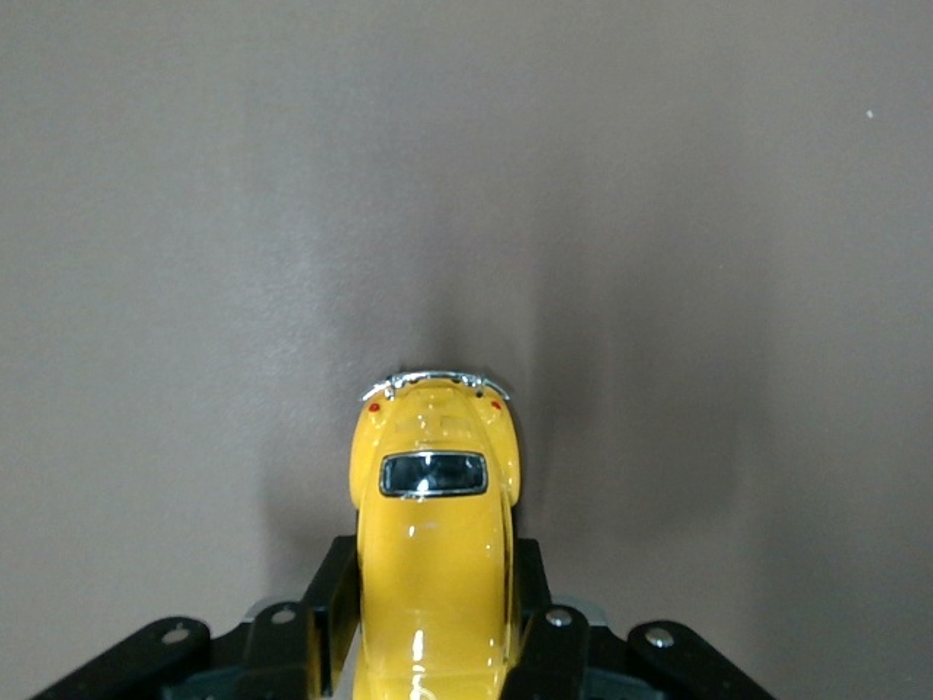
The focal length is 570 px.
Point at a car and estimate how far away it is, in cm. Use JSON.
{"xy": [435, 489], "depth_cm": 13.3}
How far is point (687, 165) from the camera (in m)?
0.171
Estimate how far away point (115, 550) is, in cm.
16.8
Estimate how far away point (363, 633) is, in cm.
13.1
